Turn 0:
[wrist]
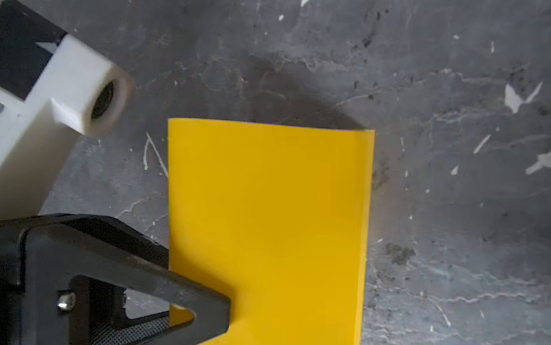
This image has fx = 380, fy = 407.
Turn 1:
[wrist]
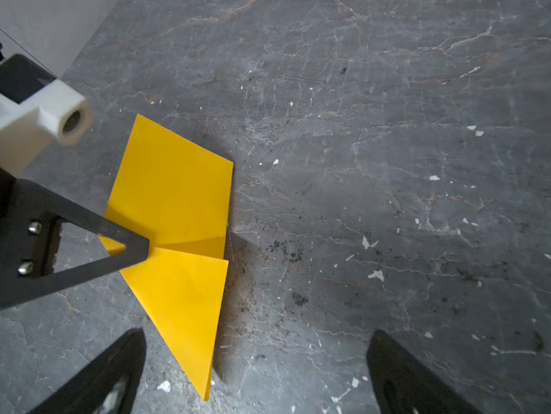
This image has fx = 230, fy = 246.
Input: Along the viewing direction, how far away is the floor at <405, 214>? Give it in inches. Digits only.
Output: 7.8
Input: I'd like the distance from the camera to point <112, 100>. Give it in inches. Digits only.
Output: 13.5
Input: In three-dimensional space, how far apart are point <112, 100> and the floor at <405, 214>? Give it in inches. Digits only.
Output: 16.7
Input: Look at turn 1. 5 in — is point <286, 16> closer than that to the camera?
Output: No.
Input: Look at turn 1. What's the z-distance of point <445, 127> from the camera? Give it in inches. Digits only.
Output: 8.5
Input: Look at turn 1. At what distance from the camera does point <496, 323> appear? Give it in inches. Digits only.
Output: 6.5
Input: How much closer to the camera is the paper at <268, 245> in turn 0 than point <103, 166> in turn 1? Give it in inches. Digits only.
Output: 5.1
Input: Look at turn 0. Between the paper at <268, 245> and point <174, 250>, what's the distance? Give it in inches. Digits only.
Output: 1.6
